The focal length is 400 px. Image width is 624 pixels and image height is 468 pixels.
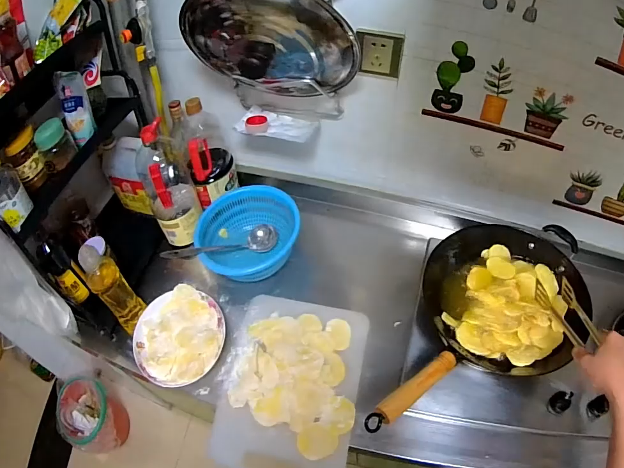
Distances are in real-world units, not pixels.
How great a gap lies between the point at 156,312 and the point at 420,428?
1.806 feet

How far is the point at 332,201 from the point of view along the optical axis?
3.189 ft

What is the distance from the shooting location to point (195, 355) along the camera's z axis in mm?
678

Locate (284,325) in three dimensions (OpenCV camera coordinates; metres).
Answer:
(-0.054, 0.166, 0.713)

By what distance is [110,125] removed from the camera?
0.761 meters

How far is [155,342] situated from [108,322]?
0.130 m

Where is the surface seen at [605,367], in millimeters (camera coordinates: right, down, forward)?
(339, 158, 350)

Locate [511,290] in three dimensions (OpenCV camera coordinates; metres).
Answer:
(0.356, 0.100, 0.638)

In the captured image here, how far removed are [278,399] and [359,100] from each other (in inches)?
21.96

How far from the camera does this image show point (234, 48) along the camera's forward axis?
613 mm

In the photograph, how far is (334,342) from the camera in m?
0.694

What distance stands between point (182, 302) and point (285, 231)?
26.0cm

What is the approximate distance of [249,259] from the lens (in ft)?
2.674

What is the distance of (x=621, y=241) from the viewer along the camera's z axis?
70.9cm

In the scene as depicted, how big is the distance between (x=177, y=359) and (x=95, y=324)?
0.217 meters

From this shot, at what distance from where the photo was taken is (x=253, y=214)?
2.757ft

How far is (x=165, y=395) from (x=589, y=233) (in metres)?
1.437

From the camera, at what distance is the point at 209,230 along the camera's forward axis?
82.1cm
